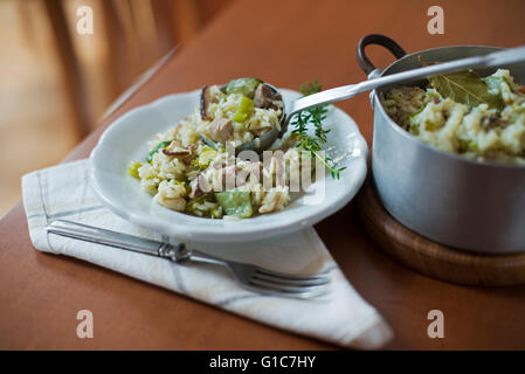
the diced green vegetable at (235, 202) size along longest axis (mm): 30
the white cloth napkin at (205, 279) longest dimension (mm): 275
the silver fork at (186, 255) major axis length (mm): 194
